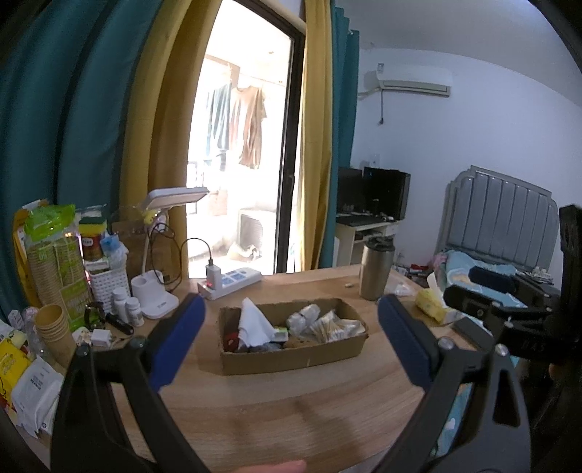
Operator: Of the shallow cardboard box at (291, 358) and the steel tumbler at (374, 270), which lies nearer to the camera?
Robot: The shallow cardboard box
Operator: Tell me the distance from the camera to the spot at (263, 213). No need to be exact.
Robot: Approximately 193 centimetres
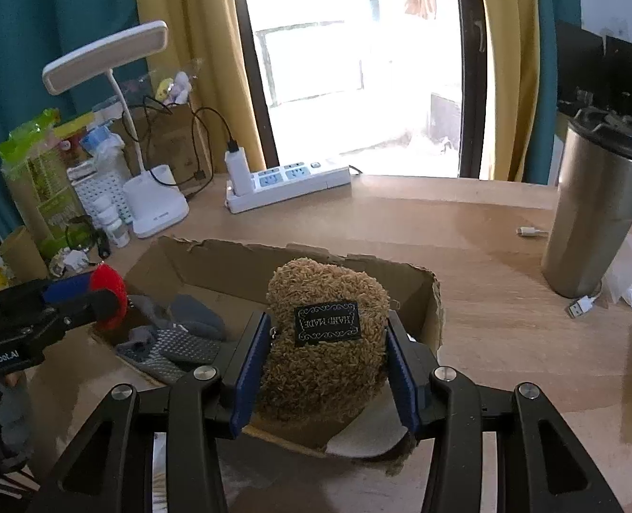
Operator: Of the cluttered wooden desk at (470, 239) and the desk lamp at (157, 202), which lies nearer to the camera?
Robot: The cluttered wooden desk
Operator: Tell me the distance from the camera to the spot at (409, 214). No need to be exact.
Robot: Approximately 35 centimetres
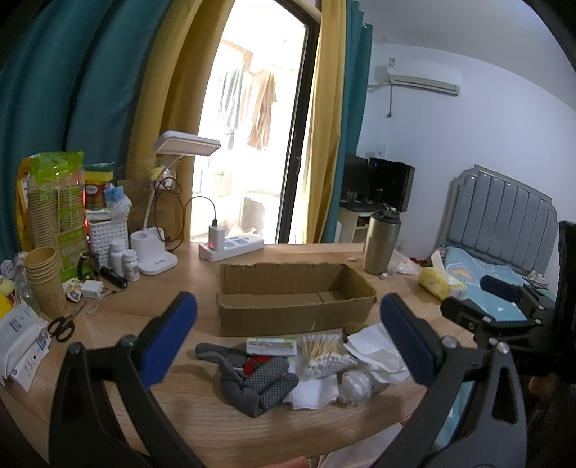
Operator: Of the grey dotted glove at (257, 383) and the crumpled white paper towel at (378, 351), which lies nearer to the camera?
Robot: The grey dotted glove
Operator: Tell me the distance from the camera to the spot at (333, 91). No need to be exact.
Robot: Approximately 103 centimetres
